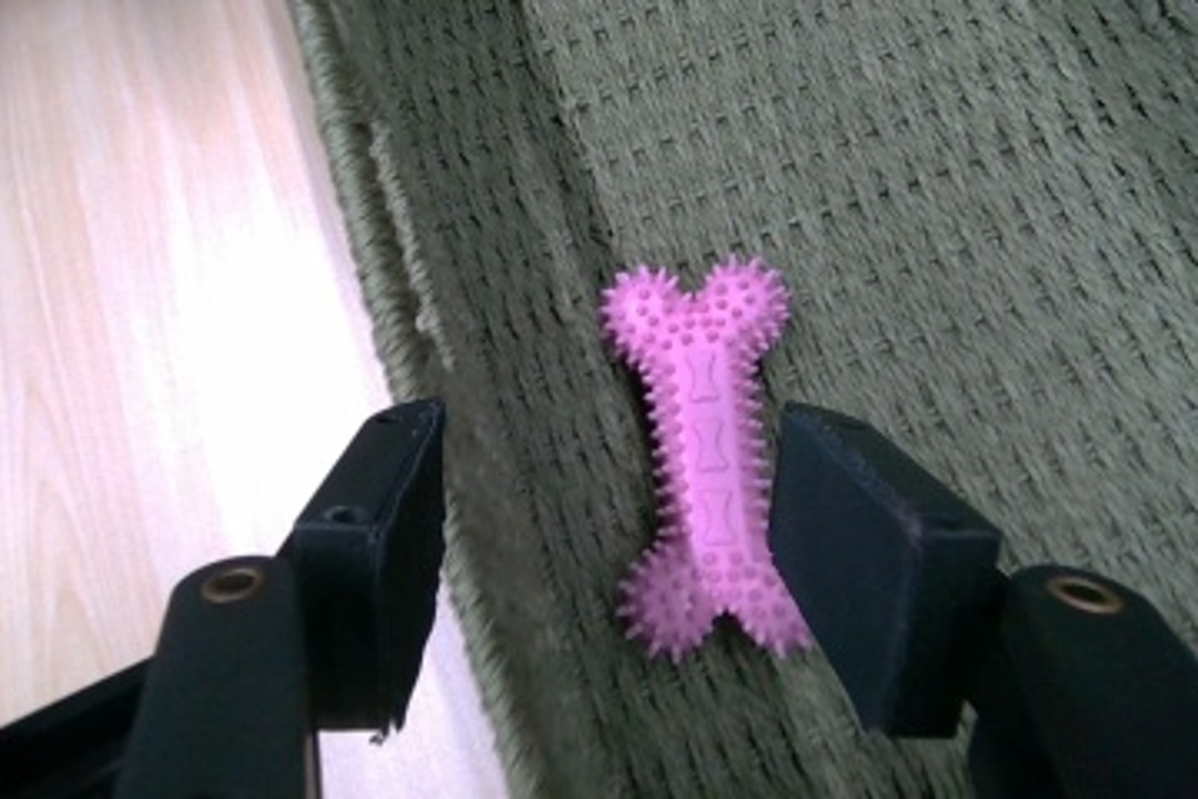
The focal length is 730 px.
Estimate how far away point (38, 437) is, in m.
0.28
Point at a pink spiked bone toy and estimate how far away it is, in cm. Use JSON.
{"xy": [693, 341], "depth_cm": 21.6}
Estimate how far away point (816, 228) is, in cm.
24.6
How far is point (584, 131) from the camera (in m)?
0.27
